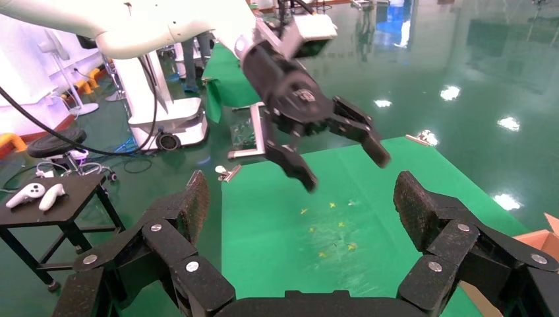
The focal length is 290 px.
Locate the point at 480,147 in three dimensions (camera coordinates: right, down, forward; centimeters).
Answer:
(130.9, -9.3, 187.0)

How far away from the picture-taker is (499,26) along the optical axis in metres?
3.54

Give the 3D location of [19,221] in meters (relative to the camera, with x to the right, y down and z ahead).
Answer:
(-0.997, 0.227, 1.084)

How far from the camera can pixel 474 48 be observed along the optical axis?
3.10m

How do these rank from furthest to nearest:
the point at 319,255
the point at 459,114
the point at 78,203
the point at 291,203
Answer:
the point at 459,114 → the point at 78,203 → the point at 291,203 → the point at 319,255

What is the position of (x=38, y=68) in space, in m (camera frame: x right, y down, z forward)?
(-2.671, -1.026, 3.131)

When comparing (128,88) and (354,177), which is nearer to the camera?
(354,177)

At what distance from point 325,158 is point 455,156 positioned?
1.38m

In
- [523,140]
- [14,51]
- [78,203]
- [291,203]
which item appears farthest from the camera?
[14,51]

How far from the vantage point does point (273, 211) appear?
655 mm

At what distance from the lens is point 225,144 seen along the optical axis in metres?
2.51

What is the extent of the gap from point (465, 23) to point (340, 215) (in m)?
4.30

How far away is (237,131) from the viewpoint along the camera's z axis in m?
2.63

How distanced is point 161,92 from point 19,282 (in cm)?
152.1

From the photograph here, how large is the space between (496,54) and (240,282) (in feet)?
11.79

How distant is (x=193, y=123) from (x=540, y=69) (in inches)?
126.80

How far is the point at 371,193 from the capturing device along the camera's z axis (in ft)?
2.23

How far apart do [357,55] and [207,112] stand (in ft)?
6.02

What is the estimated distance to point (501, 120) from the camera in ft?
6.96

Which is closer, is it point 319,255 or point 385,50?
point 319,255

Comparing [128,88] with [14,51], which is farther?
[14,51]

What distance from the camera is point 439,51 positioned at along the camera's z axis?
3108 mm

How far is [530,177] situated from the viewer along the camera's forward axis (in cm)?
164.2
